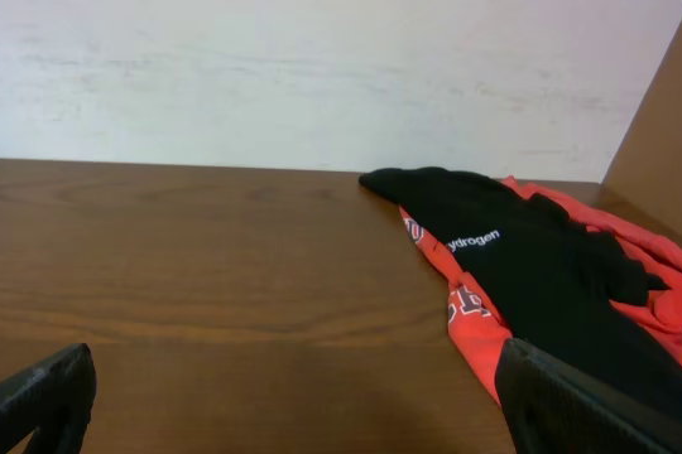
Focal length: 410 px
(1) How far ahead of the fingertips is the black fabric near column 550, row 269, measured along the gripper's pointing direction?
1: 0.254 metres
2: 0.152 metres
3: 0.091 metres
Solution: 1
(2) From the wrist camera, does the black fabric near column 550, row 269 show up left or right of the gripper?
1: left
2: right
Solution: 2
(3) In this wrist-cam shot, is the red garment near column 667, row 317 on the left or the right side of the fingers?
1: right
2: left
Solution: 1
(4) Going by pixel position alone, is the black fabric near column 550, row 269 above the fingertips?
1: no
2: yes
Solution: 2
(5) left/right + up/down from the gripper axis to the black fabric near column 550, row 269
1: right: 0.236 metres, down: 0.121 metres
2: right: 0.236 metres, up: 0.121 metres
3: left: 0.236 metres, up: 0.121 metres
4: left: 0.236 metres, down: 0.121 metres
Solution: 1
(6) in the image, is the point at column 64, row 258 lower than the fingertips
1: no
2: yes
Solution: 1
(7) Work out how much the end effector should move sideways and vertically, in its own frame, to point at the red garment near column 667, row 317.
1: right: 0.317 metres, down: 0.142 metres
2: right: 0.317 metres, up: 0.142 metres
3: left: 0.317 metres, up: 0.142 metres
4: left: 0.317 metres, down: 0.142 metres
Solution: 1
